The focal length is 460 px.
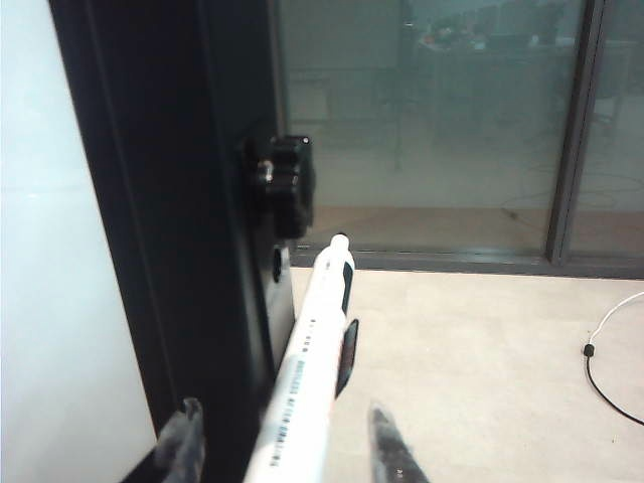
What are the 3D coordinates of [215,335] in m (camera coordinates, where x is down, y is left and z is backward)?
(0.021, 0.024, -0.100)

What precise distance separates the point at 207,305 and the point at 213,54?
0.162ft

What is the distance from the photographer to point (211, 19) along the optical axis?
75 mm

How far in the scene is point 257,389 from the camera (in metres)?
0.11

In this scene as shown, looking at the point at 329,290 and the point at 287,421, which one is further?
the point at 329,290

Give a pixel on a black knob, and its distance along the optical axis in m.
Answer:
(284, 185), 0.091 m

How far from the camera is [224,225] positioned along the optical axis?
0.290 ft

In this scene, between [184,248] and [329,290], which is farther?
[329,290]

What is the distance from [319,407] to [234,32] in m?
0.08

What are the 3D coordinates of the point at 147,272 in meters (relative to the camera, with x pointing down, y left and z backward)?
(0.007, 0.038, -0.096)

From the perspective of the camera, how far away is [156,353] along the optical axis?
0.11 metres

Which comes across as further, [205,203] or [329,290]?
[329,290]

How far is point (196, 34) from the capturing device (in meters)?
0.07

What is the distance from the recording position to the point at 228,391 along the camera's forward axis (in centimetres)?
10.6

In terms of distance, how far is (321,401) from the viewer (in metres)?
0.10

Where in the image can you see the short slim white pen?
[307,382]

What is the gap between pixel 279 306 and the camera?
0.12 m

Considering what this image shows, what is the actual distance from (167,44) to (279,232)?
0.139 ft
